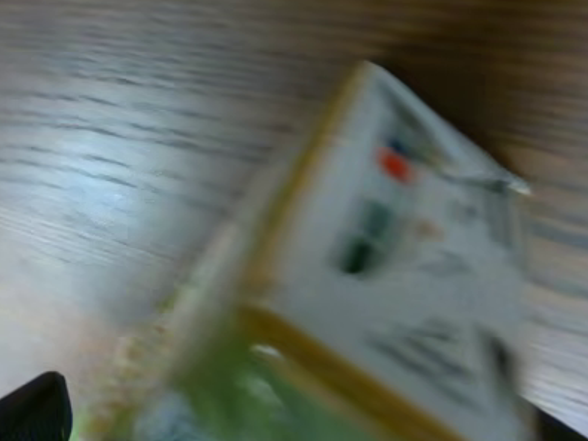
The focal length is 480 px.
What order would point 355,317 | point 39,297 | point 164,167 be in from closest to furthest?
point 355,317
point 164,167
point 39,297

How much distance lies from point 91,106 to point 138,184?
0.89 inches

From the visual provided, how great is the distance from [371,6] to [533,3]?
0.024 m

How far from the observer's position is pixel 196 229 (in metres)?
0.126

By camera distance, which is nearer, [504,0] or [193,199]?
[504,0]

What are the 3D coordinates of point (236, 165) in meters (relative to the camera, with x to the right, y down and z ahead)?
(-0.013, -0.012, 0.109)

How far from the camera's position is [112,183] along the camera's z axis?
12.8 centimetres

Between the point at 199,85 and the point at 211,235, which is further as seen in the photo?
the point at 211,235

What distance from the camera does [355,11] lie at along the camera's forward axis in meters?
0.081

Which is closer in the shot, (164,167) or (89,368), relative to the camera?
(164,167)

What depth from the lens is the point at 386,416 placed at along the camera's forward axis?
0.196ft

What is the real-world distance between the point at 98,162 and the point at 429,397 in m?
0.101

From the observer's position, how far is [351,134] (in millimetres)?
75

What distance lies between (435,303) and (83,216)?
0.358 ft

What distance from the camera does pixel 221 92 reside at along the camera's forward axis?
10.0 cm

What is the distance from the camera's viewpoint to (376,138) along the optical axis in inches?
3.03

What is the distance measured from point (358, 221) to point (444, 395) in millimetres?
26

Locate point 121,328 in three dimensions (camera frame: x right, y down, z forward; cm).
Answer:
(-6.2, 3.9, 16.9)

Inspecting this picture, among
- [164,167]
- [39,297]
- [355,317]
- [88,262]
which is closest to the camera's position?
[355,317]

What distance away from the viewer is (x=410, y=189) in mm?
77

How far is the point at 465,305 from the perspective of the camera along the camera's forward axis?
0.073m

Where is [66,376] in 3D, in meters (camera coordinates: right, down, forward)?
(-0.103, 0.071, 0.211)

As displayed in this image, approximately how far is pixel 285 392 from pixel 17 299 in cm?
16.7
